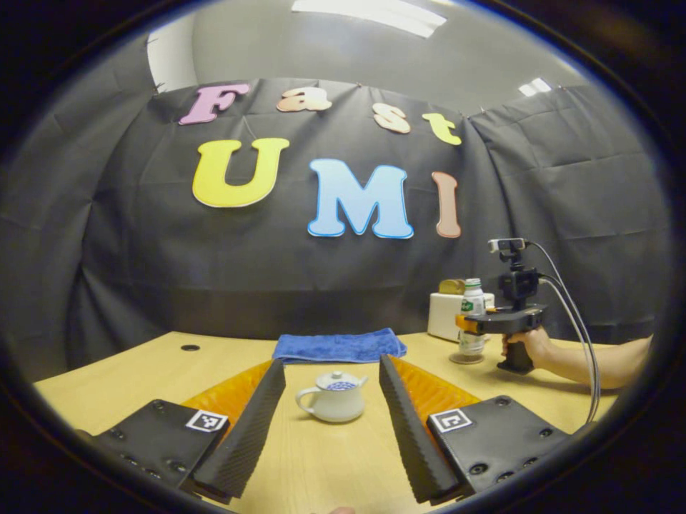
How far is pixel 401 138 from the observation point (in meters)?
0.909

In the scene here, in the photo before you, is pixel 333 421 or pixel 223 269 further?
pixel 223 269

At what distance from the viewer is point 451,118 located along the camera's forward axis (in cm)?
105.3

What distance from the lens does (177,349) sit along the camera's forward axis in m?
0.469

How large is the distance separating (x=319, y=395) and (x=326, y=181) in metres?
0.737

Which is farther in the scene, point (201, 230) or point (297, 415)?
point (201, 230)

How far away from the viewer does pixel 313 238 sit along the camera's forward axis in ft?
2.407

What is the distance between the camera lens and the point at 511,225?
2.824ft

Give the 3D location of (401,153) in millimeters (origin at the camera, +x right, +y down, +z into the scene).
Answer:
(261, -519, 888)

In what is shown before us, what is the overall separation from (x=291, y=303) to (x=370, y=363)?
33.0 centimetres

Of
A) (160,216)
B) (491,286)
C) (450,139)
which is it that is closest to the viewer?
(160,216)

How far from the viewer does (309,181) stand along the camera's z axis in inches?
30.11

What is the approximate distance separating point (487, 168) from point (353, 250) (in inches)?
35.96

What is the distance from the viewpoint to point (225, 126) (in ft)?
2.423

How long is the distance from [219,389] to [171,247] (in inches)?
29.57

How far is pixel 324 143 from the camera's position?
816 mm

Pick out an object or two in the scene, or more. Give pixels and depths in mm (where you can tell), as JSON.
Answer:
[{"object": "water bottle", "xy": [471, 307]}, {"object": "wooden table", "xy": [314, 464]}, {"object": "small white teapot", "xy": [334, 397], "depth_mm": 255}, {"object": "round coaster", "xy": [464, 359], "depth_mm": 465}]

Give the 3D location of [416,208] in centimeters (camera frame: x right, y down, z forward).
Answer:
(29.1, -21.5, 84.6)
